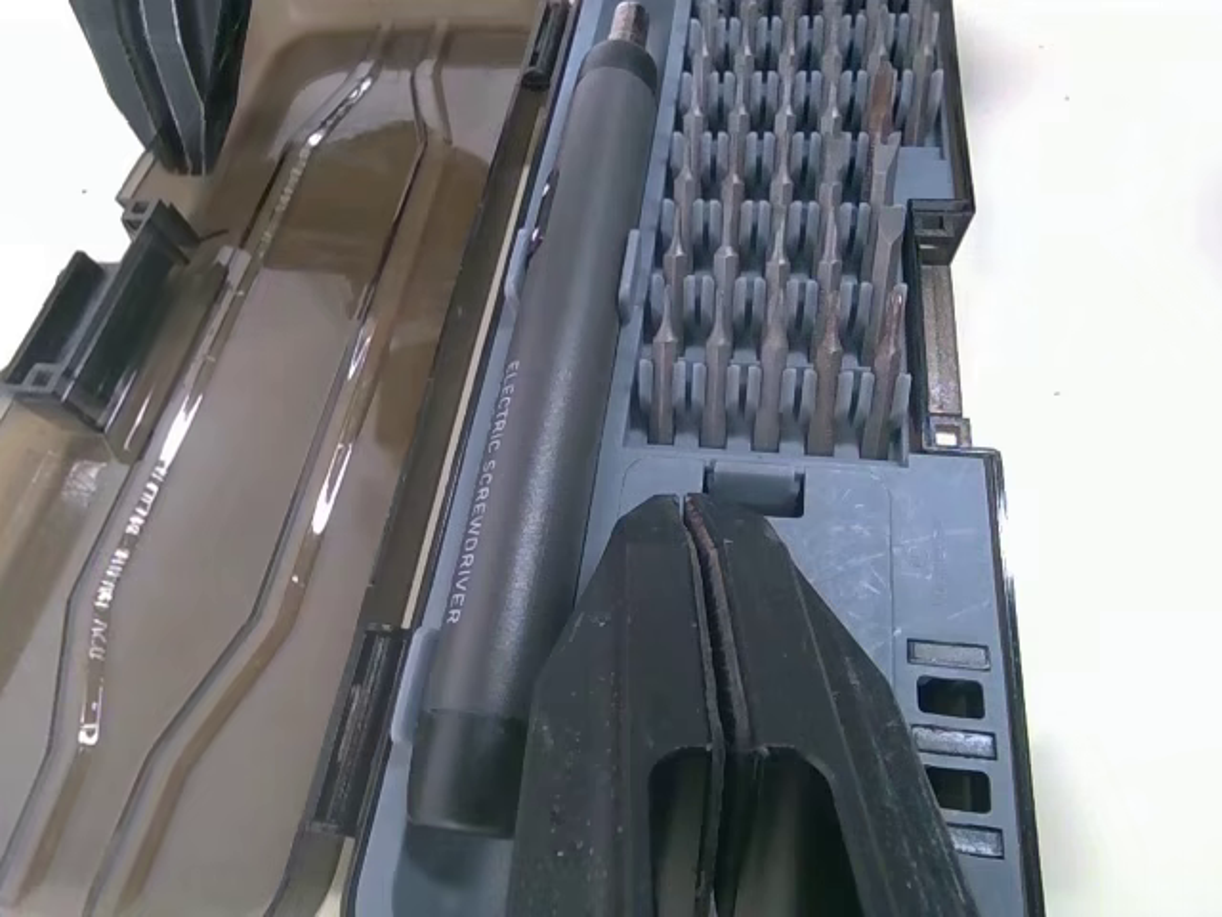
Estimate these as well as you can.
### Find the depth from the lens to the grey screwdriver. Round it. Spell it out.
Eleven centimetres

